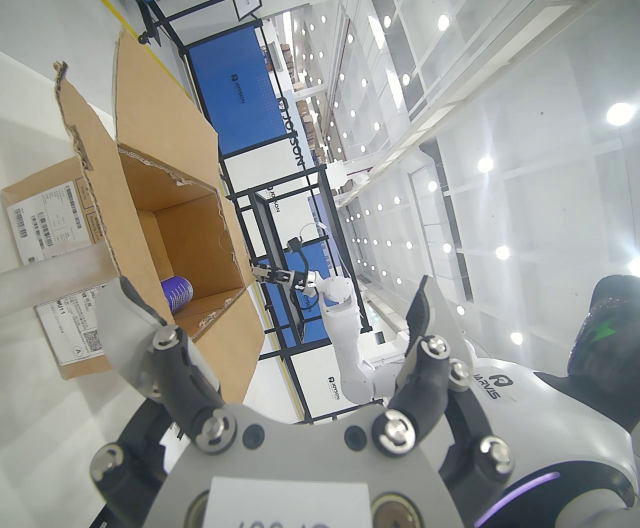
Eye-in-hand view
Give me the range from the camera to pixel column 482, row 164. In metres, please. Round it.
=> 3.1
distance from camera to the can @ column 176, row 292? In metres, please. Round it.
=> 0.4
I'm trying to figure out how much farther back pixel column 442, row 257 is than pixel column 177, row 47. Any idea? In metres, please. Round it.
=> 1.8
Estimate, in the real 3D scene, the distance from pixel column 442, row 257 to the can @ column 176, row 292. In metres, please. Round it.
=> 5.2
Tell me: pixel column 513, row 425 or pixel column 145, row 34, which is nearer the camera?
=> pixel column 513, row 425
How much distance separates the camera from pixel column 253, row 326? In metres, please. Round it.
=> 0.5
